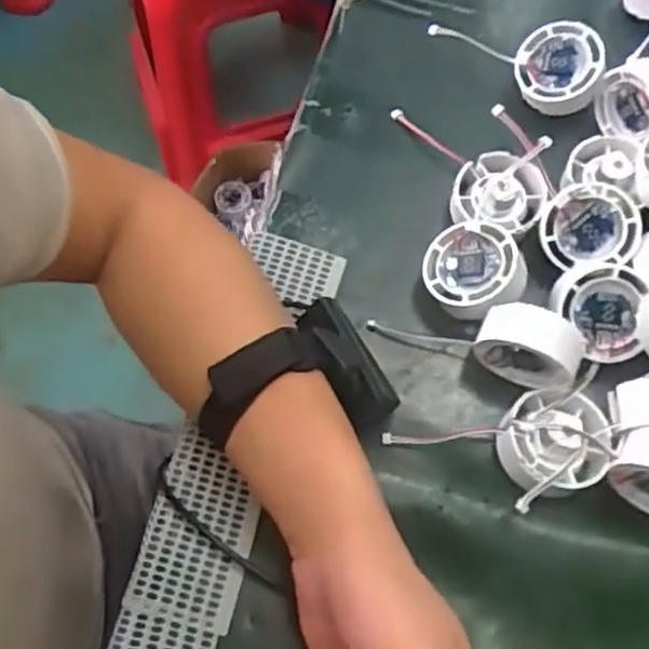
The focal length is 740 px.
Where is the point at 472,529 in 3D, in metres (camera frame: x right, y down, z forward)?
(0.077, 0.108, 0.398)

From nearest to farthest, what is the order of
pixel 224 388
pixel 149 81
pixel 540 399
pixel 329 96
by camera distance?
pixel 224 388 < pixel 540 399 < pixel 329 96 < pixel 149 81

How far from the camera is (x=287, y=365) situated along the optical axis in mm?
363

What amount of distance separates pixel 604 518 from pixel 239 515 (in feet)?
0.643

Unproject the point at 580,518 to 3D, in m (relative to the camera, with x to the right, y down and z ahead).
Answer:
(0.138, 0.105, 0.412)

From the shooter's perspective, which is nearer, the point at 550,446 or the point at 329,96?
the point at 550,446

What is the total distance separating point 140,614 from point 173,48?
93.3cm

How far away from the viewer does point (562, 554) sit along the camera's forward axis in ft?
1.311

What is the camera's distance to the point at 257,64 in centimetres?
149.6

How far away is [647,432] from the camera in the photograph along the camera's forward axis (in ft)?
1.247

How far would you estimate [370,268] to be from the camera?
46.2 cm

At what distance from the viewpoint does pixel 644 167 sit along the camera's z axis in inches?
17.54

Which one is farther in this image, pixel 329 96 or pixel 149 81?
pixel 149 81

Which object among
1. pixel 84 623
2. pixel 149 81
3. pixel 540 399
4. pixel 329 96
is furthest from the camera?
pixel 149 81

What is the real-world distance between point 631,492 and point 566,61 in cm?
27.3

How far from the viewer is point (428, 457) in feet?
1.350

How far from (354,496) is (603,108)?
12.36 inches

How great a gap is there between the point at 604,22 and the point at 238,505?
44.9 cm

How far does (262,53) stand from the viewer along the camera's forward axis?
4.811 ft

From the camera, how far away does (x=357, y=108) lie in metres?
0.500

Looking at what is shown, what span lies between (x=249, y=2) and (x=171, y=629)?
884 millimetres

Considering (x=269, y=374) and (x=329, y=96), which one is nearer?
(x=269, y=374)

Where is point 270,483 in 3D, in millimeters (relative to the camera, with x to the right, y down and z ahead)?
(-25, 72, 341)
